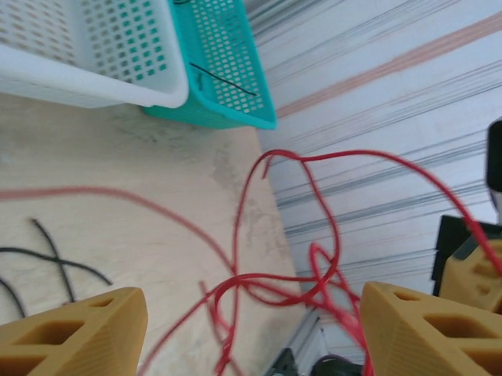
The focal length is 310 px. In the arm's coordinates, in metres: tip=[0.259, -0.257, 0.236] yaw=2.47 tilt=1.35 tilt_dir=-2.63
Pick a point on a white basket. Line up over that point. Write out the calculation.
White basket: at (77, 52)
Spot straight below the gripper: left of the image
Error right in the image ≈ -0.034 m, after correcting for the viewing angle (in raw pixels, the point is right of the landing spot)
Error up in the image ≈ 0.286 m
Image right, in the arm's axes = (cos(yaw), sin(yaw)) = (cos(2.47), sin(2.47)) = (-0.783, 0.622)
Image up, in the arm's axes = (-sin(yaw), cos(yaw)) = (-0.622, -0.783)
Move = error right × image right + error up × image up = -0.034 × (-0.783, 0.622) + 0.286 × (-0.622, -0.783) = (-0.151, -0.245) m
New position = tip + move = (0.259, -0.257) + (-0.151, -0.245) = (0.108, -0.502) m
Length of the move = √((-0.151)² + (-0.245)²) = 0.288 m
Lined up before moving (within 0.02 m)? 0.288 ≥ 0.02, so no
